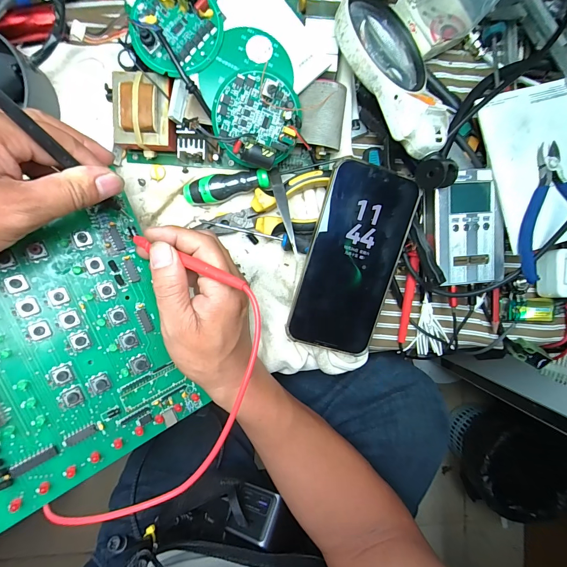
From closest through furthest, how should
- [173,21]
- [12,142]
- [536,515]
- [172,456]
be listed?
[12,142], [173,21], [172,456], [536,515]

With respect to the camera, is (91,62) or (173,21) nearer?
(173,21)

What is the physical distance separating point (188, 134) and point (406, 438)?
0.368m

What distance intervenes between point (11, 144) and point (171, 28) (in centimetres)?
15.8

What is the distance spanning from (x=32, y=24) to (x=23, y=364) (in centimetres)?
29.1

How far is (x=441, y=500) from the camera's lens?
3.467 ft

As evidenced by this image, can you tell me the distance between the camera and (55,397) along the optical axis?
0.751 ft

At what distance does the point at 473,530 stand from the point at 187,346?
4.645 ft

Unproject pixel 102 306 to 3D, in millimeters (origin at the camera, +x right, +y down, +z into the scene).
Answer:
(-143, 18, 250)

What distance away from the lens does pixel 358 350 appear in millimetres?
290

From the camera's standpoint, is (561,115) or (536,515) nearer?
(561,115)

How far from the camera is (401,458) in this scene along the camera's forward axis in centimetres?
33.9

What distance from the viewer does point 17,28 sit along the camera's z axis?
0.274 metres

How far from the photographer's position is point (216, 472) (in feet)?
1.398

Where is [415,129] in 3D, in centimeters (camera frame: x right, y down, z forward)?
(10.1, -11.8, 24.2)

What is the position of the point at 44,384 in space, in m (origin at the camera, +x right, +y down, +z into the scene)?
(-0.171, 0.072, 0.226)

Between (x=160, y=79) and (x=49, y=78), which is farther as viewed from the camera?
(x=49, y=78)

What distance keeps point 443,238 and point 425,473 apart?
0.259m

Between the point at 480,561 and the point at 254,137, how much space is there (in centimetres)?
153.0

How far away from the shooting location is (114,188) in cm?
21.1

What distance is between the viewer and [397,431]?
34.0 cm

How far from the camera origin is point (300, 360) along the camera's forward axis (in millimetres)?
306

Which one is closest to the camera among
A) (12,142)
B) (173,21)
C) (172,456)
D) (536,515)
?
(12,142)
